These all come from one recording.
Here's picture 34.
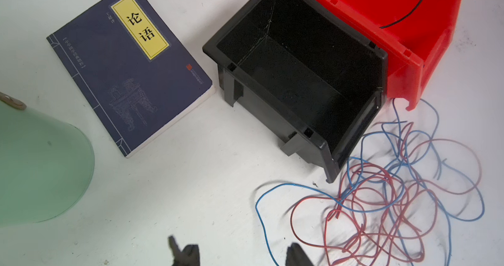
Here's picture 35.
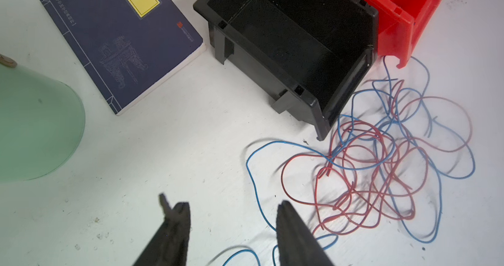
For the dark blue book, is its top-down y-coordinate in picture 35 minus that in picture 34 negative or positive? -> negative
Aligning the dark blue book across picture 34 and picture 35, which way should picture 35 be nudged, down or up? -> down
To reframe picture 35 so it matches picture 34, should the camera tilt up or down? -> up
